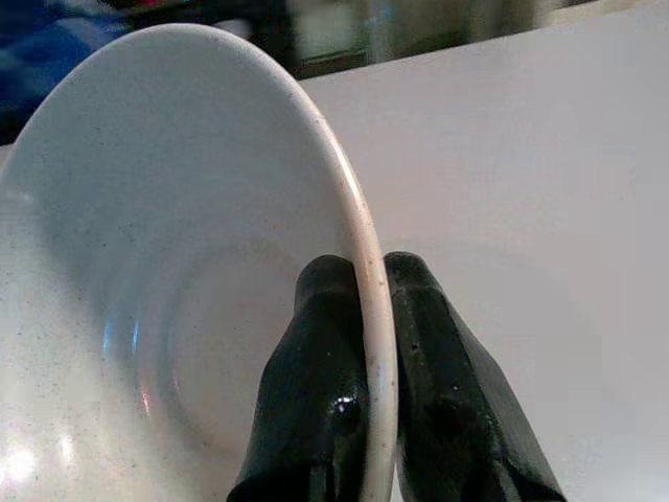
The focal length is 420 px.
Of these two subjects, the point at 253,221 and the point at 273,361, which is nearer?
the point at 273,361

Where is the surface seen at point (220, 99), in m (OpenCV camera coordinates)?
(-0.029, -0.037, 0.108)

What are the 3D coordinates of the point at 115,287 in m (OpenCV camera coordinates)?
(-0.077, 0.015, 0.150)

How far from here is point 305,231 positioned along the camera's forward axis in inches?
4.46

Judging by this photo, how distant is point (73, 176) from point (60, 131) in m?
0.015

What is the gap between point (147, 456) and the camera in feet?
0.457

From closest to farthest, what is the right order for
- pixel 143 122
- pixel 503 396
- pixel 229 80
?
pixel 503 396 < pixel 229 80 < pixel 143 122

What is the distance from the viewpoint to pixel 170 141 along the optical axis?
0.128 meters

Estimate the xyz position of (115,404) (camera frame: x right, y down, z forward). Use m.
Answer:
(-0.075, 0.055, 0.146)

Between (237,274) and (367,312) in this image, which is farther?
(237,274)

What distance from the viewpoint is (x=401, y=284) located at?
7.5 cm

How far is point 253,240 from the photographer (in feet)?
0.434

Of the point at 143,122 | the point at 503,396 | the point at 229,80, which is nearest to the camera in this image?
the point at 503,396

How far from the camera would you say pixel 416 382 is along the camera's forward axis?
0.060 meters

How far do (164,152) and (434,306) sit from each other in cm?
10.0

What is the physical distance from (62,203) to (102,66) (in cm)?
5.2

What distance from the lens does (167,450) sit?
0.457ft

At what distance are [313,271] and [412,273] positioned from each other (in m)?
0.018

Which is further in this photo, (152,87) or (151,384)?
(151,384)

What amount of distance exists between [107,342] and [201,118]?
0.088 m

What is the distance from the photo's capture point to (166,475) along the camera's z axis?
5.34 inches

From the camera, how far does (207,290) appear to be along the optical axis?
0.143 meters

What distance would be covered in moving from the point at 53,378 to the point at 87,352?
0.48 inches
